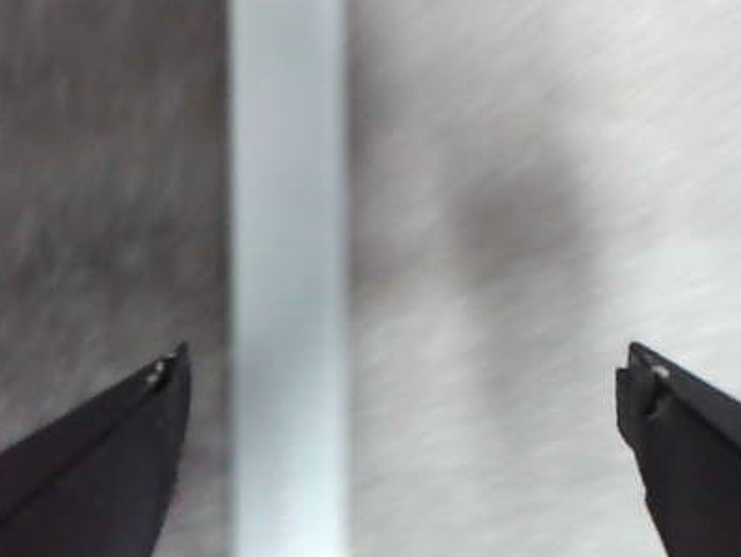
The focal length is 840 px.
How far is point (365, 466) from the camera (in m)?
0.158
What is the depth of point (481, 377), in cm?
16.9
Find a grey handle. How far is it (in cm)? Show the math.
Pixel: (285, 205)
Opposite edges: (231, 203), (345, 203)
Span in the image = 345 − 231 = 114 px
Physical span ≈ 2.2 cm
Depth = focal length × physical span / span in the image = 840 × 2.2 / 114 = 16.2 cm
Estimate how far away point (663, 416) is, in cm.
11.4
